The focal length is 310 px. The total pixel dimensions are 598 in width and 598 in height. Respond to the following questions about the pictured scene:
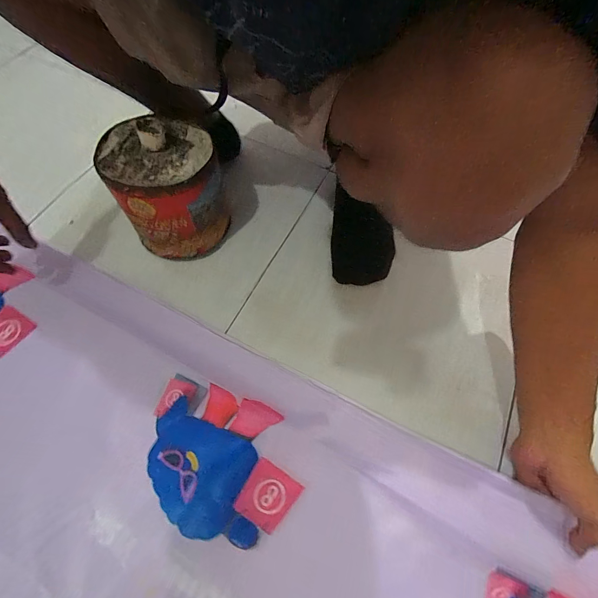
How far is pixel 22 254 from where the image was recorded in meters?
0.50

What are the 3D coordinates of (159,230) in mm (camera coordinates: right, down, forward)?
(-195, -97, 442)

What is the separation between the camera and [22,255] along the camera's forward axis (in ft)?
1.62

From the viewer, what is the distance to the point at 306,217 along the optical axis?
1.814 feet

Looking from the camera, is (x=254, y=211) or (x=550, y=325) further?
(x=254, y=211)

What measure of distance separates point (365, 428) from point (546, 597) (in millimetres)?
238

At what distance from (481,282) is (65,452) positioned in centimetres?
61.9

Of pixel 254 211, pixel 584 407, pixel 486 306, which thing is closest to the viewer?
pixel 584 407

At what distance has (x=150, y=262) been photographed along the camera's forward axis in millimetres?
513

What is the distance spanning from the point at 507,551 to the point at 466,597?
65mm

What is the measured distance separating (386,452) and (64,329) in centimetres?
47.5

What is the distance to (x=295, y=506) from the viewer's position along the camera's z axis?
368 mm

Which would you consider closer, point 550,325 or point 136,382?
point 550,325

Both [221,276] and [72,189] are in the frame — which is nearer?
[221,276]

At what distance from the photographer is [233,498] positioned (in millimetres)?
367

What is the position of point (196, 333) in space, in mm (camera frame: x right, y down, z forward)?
(-149, 49, 460)

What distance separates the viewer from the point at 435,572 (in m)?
0.34

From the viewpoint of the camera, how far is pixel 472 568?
0.34 metres

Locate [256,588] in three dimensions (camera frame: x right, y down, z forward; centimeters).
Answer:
(-4.5, 30.7, 33.7)

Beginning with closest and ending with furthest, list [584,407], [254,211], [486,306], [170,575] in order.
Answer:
[584,407] → [170,575] → [486,306] → [254,211]

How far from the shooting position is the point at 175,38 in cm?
31.8

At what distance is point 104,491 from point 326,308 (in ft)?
1.17

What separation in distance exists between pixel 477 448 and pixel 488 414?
48 millimetres
